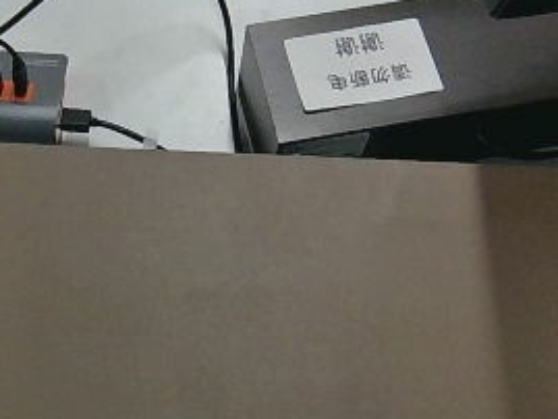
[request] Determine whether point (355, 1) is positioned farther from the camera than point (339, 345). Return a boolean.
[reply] true
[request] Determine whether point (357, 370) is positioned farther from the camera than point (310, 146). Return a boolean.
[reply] false
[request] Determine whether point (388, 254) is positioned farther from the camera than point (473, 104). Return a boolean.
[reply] false
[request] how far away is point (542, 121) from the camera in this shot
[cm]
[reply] 57.8cm
